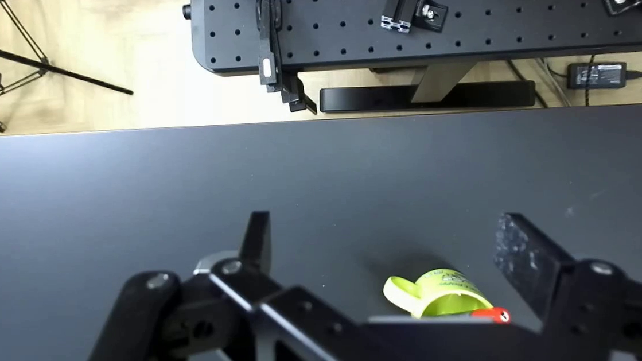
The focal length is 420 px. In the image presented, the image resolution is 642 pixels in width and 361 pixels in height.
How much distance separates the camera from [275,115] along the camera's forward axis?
1381 millimetres

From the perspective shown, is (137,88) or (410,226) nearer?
(410,226)

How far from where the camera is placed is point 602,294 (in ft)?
0.331

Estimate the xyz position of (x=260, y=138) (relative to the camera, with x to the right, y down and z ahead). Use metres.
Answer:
(-0.080, -0.056, 0.552)

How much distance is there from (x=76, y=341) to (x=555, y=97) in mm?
1275

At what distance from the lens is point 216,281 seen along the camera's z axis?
0.110 m

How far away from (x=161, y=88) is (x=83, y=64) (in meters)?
0.307

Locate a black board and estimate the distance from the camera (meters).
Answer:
[327, 38], 0.468 meters

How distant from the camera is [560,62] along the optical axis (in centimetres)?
120.5

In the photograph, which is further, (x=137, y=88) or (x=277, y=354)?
(x=137, y=88)

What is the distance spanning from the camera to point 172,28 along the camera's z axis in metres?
1.411

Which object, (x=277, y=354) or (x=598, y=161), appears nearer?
(x=277, y=354)

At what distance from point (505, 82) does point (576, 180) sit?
30.07 inches

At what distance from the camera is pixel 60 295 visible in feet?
1.970

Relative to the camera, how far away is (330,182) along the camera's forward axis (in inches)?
21.32

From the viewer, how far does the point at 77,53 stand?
1459 mm

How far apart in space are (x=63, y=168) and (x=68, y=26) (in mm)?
1142

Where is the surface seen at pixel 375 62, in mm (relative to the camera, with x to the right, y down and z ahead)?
(60, -132, 470)
